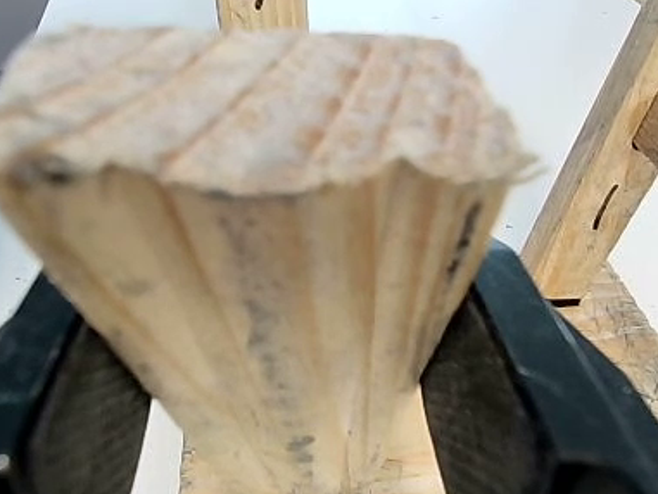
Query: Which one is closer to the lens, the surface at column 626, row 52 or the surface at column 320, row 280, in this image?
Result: the surface at column 320, row 280
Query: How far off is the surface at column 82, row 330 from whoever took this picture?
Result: 6.1 centimetres
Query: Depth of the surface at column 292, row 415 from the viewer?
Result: 7.9 centimetres
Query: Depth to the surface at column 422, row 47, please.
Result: 6.8 centimetres
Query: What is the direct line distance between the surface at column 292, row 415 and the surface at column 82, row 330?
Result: 3.4 centimetres
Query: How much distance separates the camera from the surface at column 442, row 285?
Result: 6.5 centimetres
